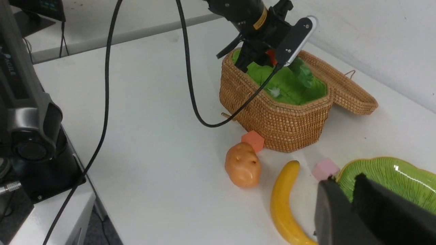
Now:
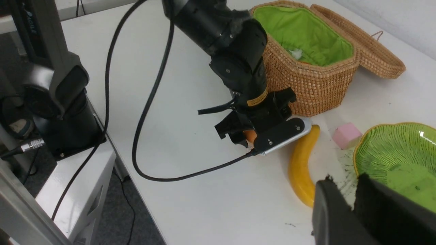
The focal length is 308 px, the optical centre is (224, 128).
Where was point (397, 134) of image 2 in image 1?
[373, 168]
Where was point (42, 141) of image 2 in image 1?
[19, 184]
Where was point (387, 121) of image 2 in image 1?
[364, 156]
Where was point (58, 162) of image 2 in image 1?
[35, 204]
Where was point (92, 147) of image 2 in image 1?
[70, 189]
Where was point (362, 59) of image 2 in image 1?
[336, 97]
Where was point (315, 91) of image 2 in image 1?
[293, 128]
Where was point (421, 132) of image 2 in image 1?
[396, 166]
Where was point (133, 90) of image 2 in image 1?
[115, 129]
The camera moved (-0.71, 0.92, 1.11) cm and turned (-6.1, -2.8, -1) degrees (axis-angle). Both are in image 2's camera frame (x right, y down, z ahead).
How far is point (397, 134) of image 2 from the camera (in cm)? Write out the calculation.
In image 1: (373, 168)
Lens distortion: small
With the camera's turn undone = (373, 168) rotated by (6.1, 2.8, 1) degrees = (390, 138)
Shift in x = 390 - 397 = -7 px, too small to triangulate
Depth: about 60.0 cm
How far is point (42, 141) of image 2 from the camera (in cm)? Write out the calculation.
In image 1: (19, 184)
Lens distortion: small
With the camera's turn undone = (19, 184) rotated by (6.1, 2.8, 1) degrees = (42, 146)
Shift in y = 146 - 141 = 5 px, too small to triangulate
Depth: about 57.1 cm
